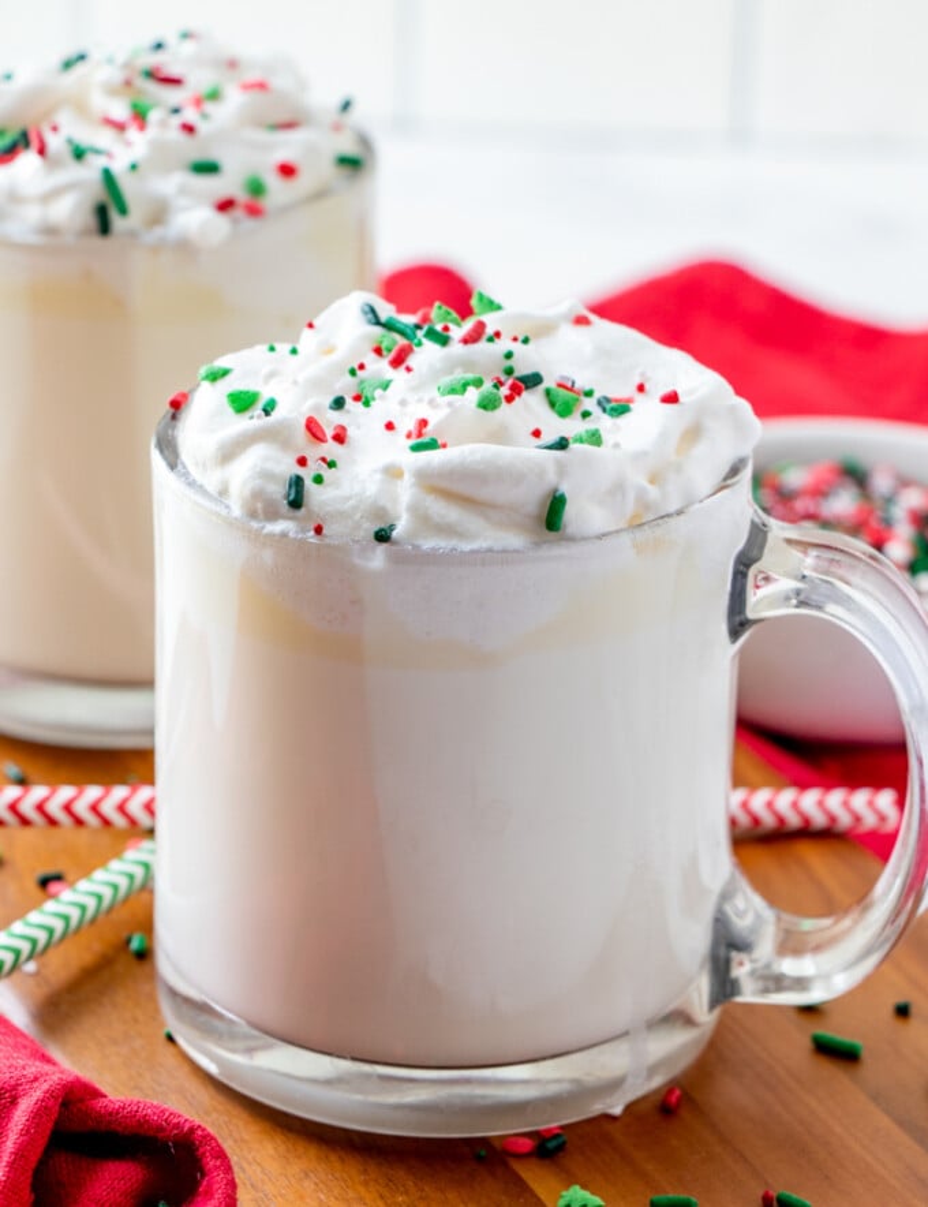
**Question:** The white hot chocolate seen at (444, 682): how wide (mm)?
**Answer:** About 74 millimeters.

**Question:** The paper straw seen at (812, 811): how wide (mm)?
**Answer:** About 7 millimeters.

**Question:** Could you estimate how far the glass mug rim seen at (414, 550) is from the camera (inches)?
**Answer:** 14.7 inches.

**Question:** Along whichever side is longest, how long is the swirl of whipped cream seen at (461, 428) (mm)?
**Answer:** Looks like 76 millimeters.

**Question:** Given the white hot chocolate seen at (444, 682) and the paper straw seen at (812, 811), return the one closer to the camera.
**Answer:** The white hot chocolate, it seems.

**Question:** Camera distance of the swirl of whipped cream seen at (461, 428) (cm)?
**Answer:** 38.7 centimeters, roughly.

